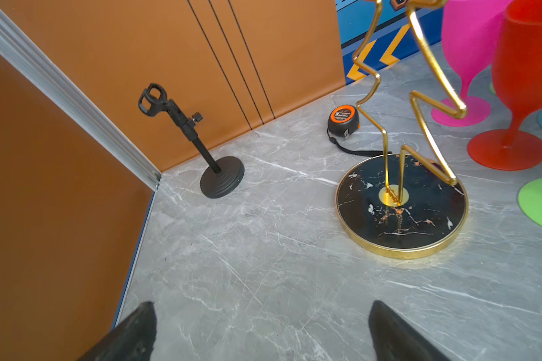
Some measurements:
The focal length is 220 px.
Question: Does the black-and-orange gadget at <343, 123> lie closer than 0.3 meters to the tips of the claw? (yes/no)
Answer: No

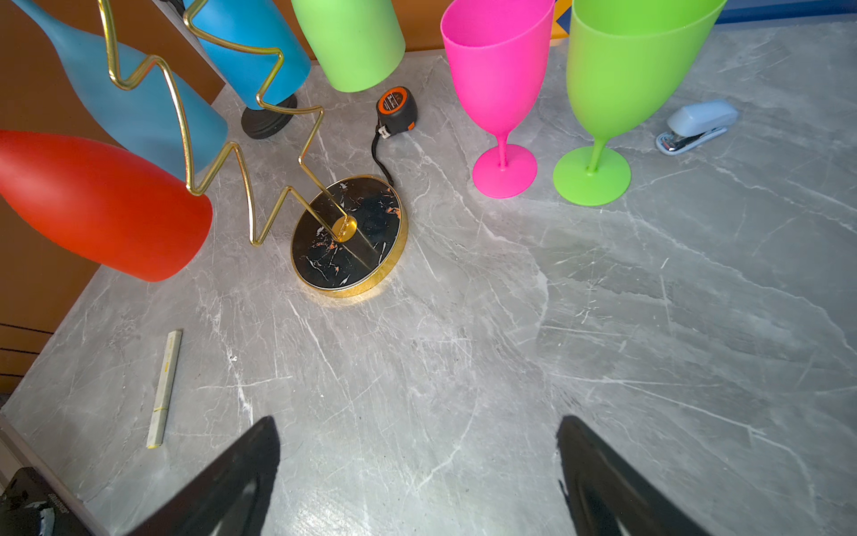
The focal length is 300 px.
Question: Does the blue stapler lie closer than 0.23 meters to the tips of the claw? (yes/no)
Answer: No

